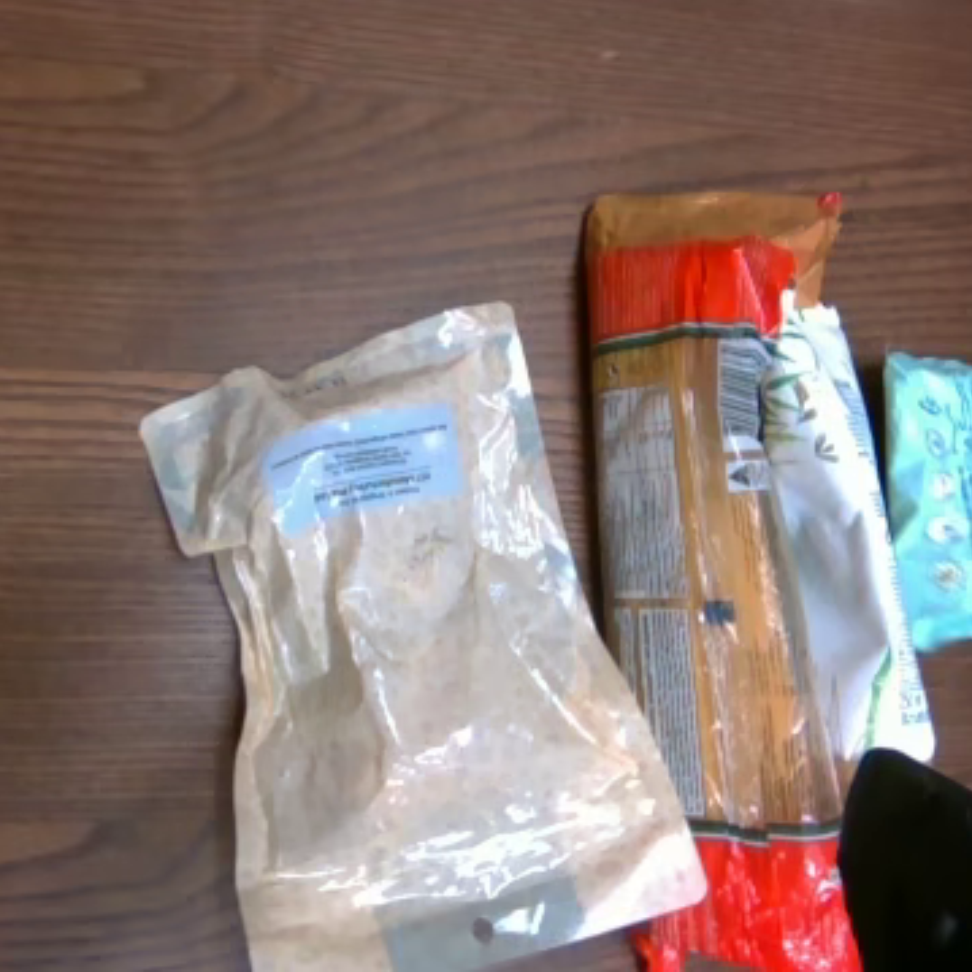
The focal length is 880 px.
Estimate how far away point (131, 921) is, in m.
0.307
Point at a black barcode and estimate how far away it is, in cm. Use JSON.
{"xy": [743, 353], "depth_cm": 31.3}
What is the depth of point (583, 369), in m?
0.367
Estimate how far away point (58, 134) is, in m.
0.338
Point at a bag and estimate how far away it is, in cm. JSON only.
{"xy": [464, 835], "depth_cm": 30.0}
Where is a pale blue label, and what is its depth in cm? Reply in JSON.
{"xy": [374, 458], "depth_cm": 31.2}
